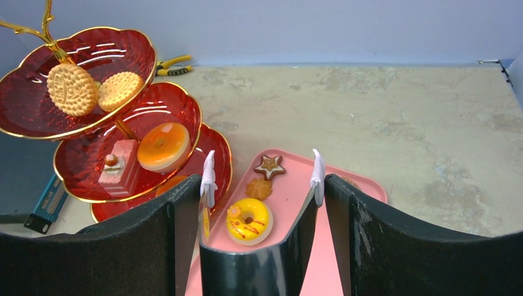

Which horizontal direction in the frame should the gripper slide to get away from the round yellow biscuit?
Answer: right
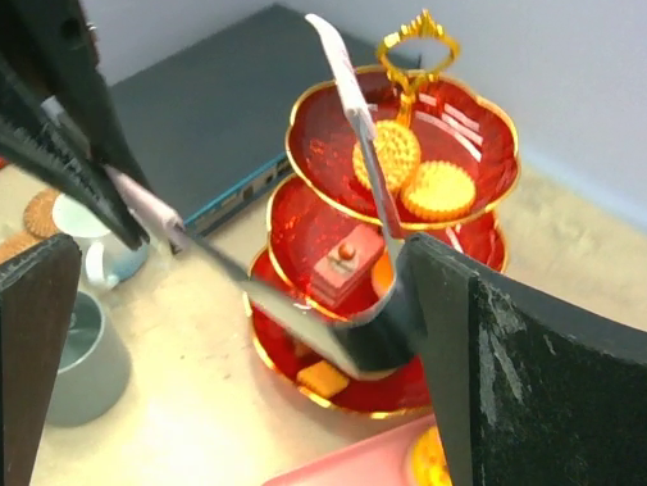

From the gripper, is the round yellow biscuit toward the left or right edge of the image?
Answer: right
